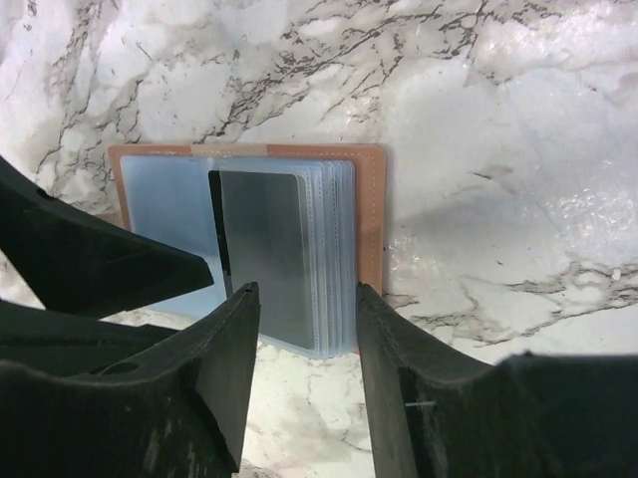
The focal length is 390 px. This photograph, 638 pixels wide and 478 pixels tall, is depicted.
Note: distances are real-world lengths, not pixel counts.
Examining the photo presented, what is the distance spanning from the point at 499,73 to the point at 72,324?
0.169 meters

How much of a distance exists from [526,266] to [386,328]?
94 millimetres

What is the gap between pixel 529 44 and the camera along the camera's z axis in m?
0.135

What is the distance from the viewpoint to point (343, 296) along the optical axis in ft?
0.608

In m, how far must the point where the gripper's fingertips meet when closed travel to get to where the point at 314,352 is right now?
0.053

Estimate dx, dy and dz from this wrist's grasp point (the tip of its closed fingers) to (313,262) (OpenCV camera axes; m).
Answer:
(0.002, -0.010, 0.025)

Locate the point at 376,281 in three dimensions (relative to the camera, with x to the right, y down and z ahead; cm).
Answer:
(2.6, 1.9, 18.8)

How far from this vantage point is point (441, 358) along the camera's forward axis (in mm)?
77

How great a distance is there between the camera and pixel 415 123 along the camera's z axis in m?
0.159

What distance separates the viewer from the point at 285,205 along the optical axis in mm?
170

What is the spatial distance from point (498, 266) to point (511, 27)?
91 millimetres

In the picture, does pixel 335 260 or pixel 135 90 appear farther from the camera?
pixel 135 90

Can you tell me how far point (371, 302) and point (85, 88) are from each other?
21.2 centimetres

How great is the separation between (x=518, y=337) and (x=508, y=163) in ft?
0.253

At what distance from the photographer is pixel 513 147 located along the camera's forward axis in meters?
0.148

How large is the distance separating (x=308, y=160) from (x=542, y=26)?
0.323 feet

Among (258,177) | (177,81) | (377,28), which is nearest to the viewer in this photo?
(377,28)

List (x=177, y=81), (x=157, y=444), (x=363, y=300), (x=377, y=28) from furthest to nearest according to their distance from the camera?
(x=177, y=81), (x=377, y=28), (x=363, y=300), (x=157, y=444)

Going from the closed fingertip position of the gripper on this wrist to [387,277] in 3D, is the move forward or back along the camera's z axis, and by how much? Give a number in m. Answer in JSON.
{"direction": "forward", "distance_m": 0.038}

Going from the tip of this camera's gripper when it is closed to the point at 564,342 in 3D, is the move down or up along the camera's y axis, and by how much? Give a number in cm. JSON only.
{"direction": "down", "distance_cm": 2.3}

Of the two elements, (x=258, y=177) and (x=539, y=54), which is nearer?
(x=539, y=54)

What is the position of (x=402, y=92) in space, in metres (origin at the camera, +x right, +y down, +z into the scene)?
(0.032, -0.060, 0.157)

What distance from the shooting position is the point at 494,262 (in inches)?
6.51

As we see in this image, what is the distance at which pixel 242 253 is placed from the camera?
19.4cm

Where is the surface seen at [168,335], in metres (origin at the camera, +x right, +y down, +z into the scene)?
(-0.054, 0.033, 0.138)

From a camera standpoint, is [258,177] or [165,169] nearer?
[258,177]

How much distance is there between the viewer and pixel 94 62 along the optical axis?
0.214 metres
